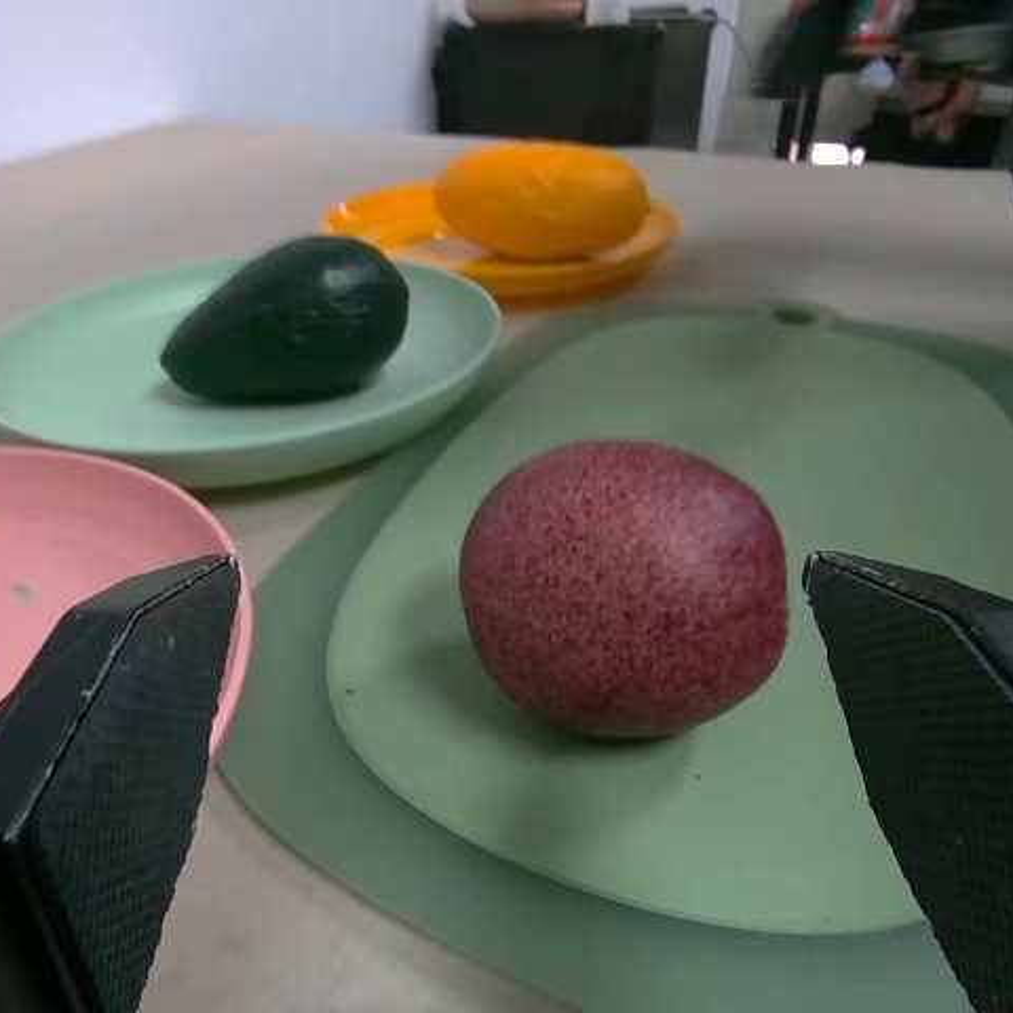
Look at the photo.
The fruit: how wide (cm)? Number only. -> 5.9
